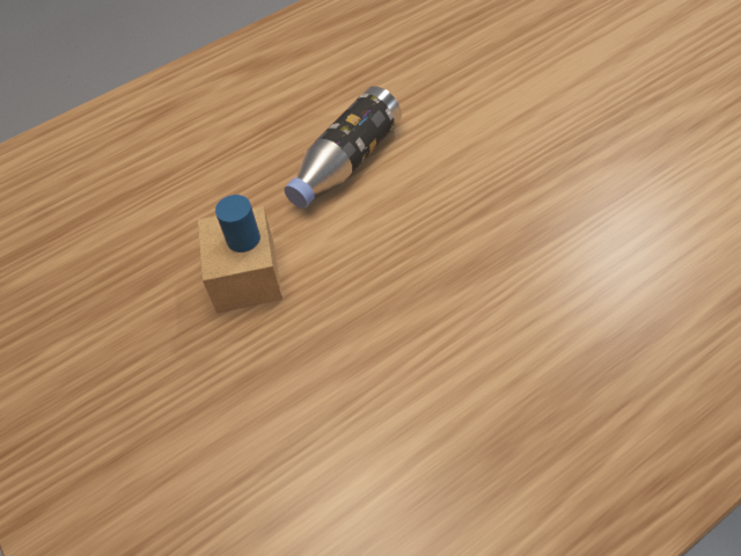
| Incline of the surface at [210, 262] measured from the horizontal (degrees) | 0 |
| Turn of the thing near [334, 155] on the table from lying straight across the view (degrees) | 55 |
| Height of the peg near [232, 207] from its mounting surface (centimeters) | 4 |
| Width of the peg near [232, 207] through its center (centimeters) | 3 |
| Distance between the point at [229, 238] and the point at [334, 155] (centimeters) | 16 |
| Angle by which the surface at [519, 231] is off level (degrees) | 0 |
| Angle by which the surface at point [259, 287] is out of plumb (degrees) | 0 |
